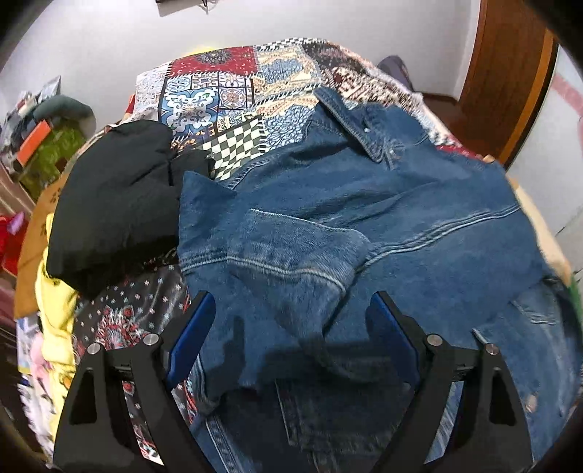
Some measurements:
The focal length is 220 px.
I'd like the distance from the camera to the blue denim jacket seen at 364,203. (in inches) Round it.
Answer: 8 in
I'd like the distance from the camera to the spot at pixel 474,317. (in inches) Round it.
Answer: 5 in
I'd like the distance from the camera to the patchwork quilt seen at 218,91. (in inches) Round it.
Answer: 16 in
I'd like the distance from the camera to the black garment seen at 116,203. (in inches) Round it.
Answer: 8 in
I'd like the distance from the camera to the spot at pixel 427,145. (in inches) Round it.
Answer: 11 in
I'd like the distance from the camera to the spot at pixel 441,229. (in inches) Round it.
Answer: 7 in
